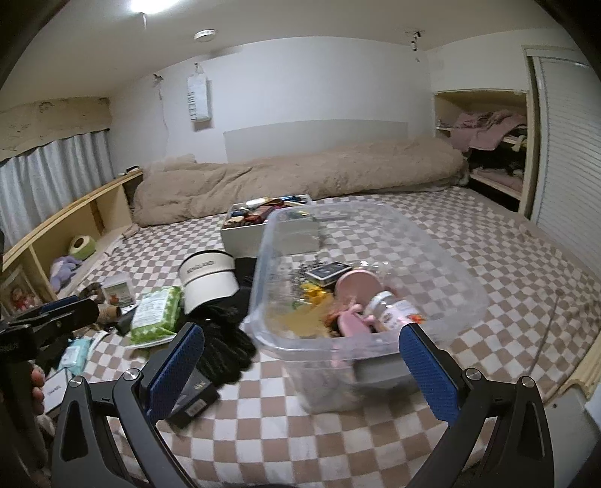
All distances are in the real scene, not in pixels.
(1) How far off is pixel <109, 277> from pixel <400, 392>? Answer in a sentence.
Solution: The distance is about 78.9 cm.
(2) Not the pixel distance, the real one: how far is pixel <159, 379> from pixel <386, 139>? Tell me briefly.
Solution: About 154.4 cm, straight-line.
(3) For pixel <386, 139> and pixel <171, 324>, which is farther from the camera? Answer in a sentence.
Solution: I think pixel <386, 139>.
